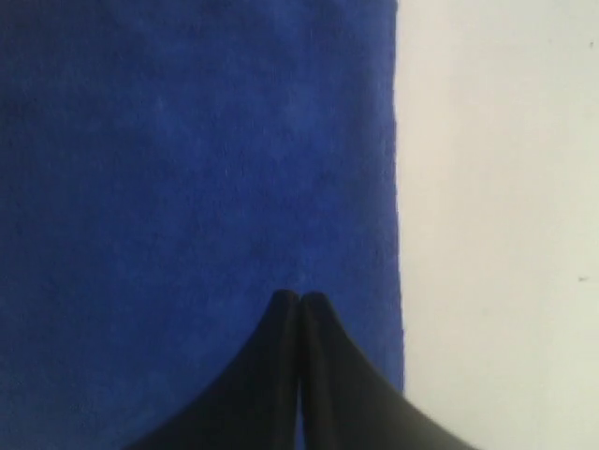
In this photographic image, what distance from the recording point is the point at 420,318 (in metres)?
0.186

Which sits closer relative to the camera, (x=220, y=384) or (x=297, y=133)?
(x=220, y=384)

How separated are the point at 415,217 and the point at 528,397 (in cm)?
8.9

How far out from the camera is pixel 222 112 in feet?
0.559

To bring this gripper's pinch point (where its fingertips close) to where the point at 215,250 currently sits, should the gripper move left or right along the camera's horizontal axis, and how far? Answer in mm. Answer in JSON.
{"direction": "left", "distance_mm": 31}

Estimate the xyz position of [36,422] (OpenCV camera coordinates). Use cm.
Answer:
(-9.7, 8.1, 17.3)

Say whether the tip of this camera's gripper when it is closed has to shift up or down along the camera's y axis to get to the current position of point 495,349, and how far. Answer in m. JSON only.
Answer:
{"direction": "down", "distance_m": 0.027}

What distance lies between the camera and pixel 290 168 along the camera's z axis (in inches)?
6.87

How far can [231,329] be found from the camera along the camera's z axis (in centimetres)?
17.8

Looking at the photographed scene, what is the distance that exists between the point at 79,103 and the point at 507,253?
0.566ft

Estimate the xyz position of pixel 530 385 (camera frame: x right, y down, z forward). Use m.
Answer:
(0.095, 0.075, 0.192)

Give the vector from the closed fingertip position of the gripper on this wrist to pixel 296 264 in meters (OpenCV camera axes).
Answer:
(0.000, -0.009, 0.058)

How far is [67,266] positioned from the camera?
0.169 metres

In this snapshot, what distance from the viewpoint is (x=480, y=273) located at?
7.33 inches

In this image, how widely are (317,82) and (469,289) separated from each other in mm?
102

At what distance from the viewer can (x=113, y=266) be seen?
0.171 metres

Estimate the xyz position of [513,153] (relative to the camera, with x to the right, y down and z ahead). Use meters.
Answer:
(0.085, -0.020, 0.184)

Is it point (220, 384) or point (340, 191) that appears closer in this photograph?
point (220, 384)

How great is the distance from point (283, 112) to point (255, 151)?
0.018 m

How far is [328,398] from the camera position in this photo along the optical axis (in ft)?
0.234

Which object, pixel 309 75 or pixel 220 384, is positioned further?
pixel 309 75

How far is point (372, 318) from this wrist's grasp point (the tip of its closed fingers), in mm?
70

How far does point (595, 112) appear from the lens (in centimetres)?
18.5

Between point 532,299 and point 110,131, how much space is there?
176mm

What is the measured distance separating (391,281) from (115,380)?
111mm
